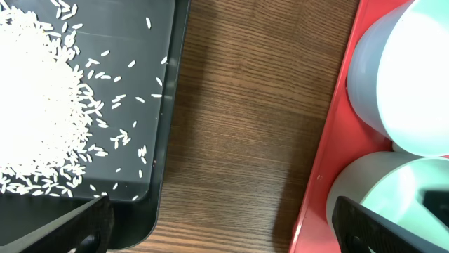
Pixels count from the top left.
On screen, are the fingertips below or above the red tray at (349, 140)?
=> below
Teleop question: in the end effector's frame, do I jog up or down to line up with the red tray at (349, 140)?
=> down
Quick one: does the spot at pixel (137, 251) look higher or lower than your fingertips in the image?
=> lower
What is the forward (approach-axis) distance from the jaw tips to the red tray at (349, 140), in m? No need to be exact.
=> 0.11 m
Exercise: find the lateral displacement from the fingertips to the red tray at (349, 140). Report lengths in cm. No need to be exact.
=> right: 11 cm
